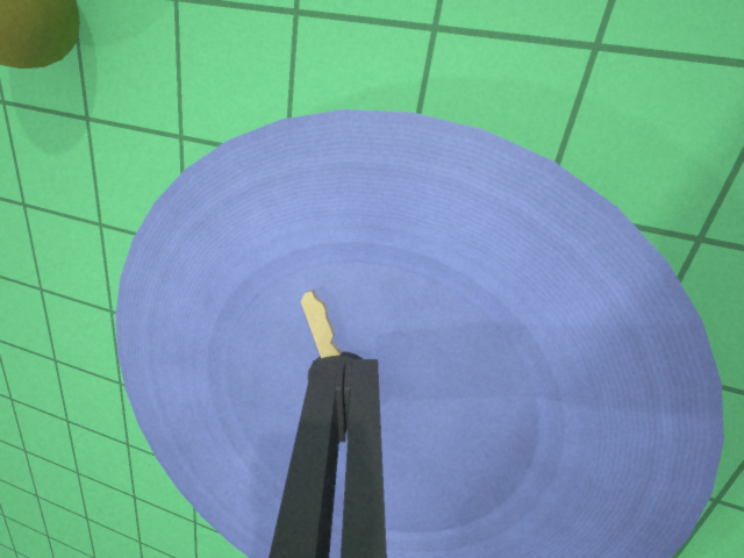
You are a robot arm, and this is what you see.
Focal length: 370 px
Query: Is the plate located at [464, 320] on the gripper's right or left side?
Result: Right
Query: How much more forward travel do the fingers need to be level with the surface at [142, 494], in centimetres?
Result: Approximately 4.3cm
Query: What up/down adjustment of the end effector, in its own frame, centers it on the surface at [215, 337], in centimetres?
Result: Up: 0.7cm
